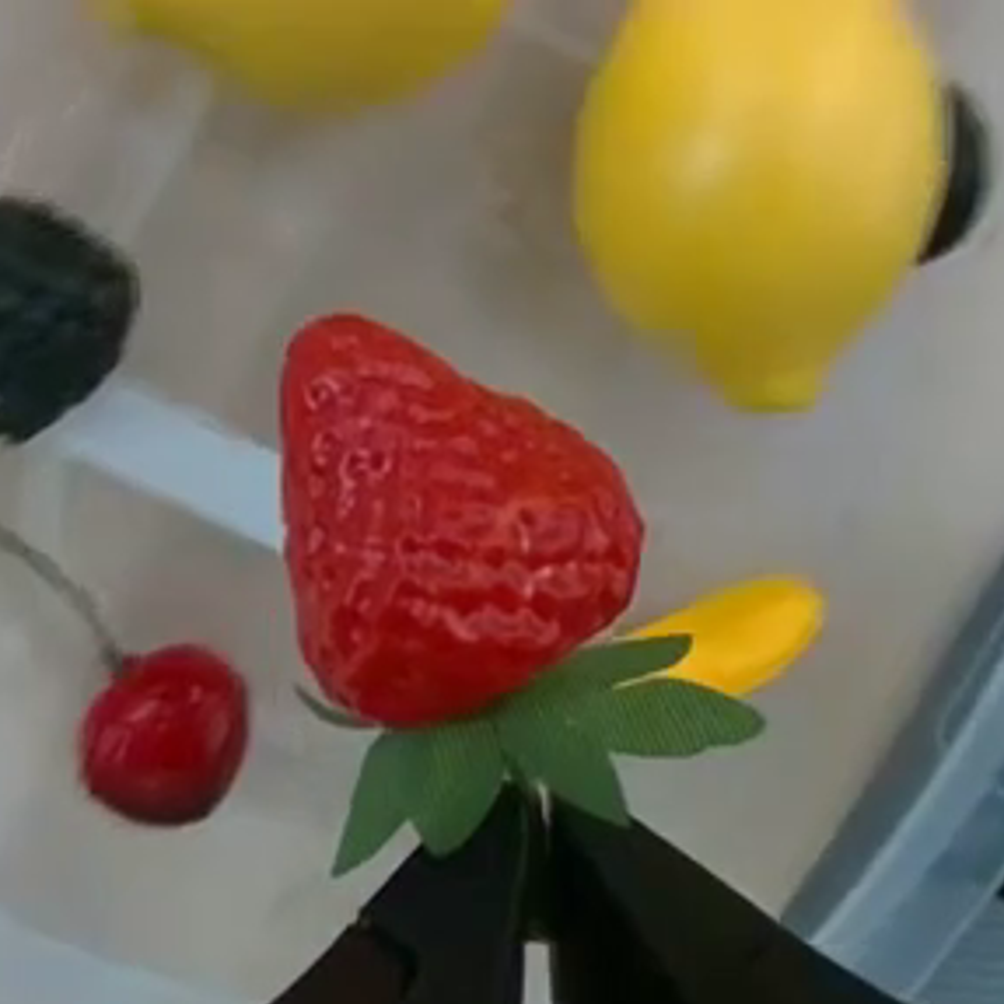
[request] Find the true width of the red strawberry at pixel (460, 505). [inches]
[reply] 1.3
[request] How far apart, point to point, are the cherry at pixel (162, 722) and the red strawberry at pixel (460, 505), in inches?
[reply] 2.9
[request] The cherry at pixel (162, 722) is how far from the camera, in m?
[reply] 0.160
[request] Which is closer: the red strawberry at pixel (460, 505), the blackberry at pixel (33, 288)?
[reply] red strawberry
